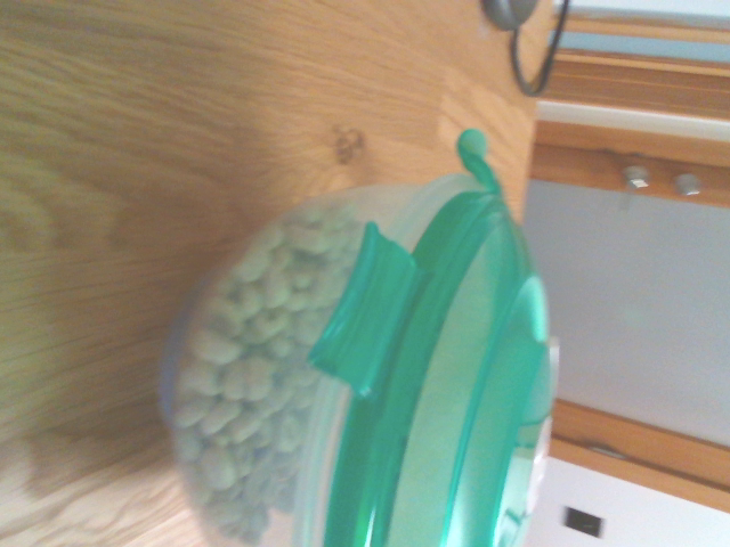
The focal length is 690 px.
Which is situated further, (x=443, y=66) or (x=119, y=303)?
(x=443, y=66)

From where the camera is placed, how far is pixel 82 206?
0.173 m

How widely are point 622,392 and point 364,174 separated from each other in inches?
63.45

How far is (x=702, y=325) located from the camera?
5.137 ft

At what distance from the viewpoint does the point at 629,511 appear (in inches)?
72.36

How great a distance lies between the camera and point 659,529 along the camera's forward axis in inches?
71.12

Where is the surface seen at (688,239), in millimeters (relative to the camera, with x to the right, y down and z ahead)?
(690, -59, 1496)

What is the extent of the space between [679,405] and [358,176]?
63.42 inches

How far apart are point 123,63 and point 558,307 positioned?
1.663 meters

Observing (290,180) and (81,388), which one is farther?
(290,180)

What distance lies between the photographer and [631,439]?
1782 millimetres

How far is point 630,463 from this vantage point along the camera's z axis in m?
1.789

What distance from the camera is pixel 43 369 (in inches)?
6.79

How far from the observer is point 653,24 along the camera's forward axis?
0.802 m

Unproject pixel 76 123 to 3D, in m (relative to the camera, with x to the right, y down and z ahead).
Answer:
(-0.069, -0.034, 0.166)

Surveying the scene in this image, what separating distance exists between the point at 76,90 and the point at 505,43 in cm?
36.6

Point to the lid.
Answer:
(456, 388)

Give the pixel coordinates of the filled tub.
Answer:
(245, 377)

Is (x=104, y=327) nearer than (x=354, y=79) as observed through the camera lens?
Yes
